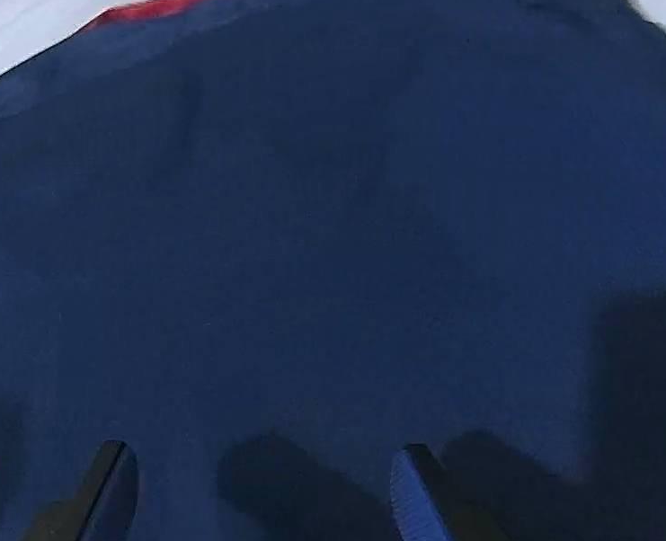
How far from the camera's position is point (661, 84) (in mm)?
201

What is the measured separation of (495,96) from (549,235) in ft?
0.22

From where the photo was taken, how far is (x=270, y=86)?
0.741 ft

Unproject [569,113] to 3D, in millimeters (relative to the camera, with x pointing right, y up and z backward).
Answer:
(95, 63, -204)

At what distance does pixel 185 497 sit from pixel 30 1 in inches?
20.95

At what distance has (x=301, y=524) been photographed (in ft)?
0.47

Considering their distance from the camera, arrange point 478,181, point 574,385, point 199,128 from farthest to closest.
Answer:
point 199,128 > point 478,181 > point 574,385

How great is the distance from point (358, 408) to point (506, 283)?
0.06m

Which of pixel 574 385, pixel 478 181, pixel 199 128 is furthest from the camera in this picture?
pixel 199 128

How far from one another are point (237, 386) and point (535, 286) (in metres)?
0.10

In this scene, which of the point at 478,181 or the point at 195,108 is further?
the point at 195,108

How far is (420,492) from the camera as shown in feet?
0.32

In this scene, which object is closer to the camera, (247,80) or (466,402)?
(466,402)

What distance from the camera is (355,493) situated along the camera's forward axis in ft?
0.48

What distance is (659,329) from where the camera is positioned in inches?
5.95

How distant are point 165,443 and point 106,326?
52mm

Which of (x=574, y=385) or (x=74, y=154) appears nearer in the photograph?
(x=574, y=385)

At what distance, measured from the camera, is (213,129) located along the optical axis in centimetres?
22.2

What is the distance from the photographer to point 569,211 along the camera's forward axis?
18.3 cm

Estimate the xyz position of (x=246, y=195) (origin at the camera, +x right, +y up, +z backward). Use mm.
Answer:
(-31, 28, -202)

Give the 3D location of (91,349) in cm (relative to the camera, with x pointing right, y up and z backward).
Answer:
(-8.6, -2.8, -18.5)

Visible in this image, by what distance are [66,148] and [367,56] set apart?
0.483 ft

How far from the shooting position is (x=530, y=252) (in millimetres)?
179
